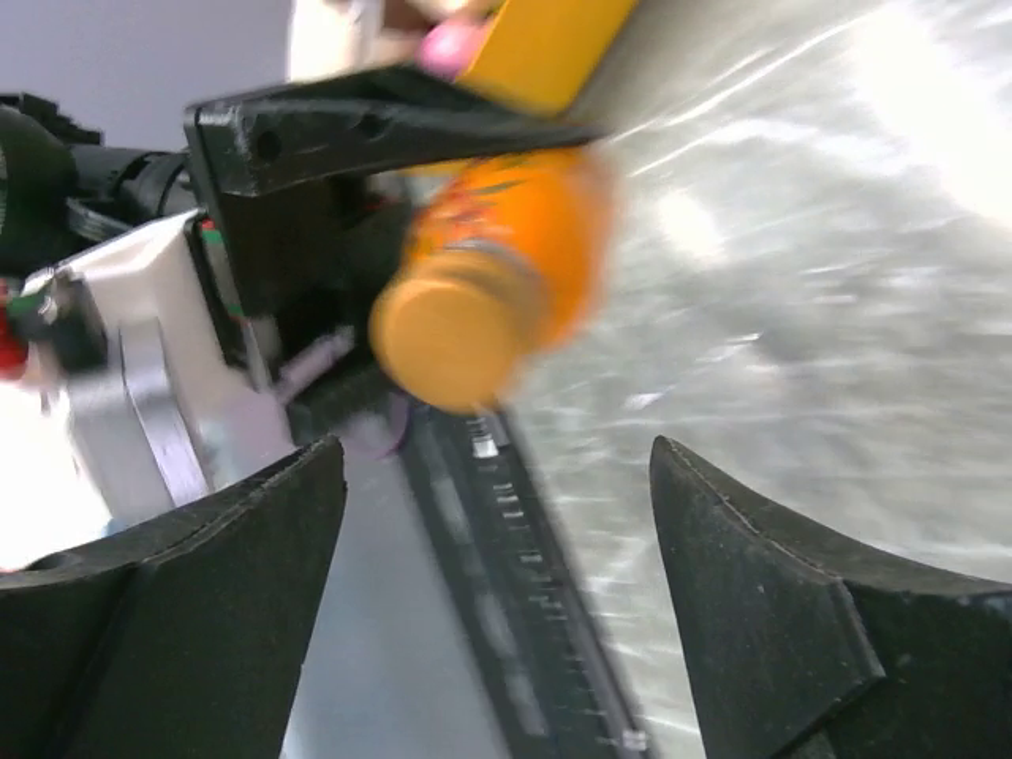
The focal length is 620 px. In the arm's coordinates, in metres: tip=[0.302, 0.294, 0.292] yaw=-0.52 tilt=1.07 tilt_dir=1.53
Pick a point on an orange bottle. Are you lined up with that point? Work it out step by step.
Orange bottle: at (497, 283)
Spot straight below the gripper: (822, 416)
Error right in the picture ~ -0.007 m
Error up in the picture ~ 0.043 m
Picture right, in the arm's axes = (cos(yaw), sin(yaw)) = (cos(-0.52), sin(-0.52)) = (0.868, -0.497)
Picture up, in the arm's axes = (-sin(yaw), cos(yaw)) = (0.497, 0.868)
Move = error right * picture right + error up * picture up = -0.007 * (0.868, -0.497) + 0.043 * (0.497, 0.868) = (0.015, 0.041) m
Goal = tip + move = (0.302, 0.294) + (0.015, 0.041) = (0.317, 0.335) m
Distance to move = sqrt(0.015**2 + 0.041**2) = 0.044 m
Lined up (within 0.02 m)? 0.044 >= 0.02, so no
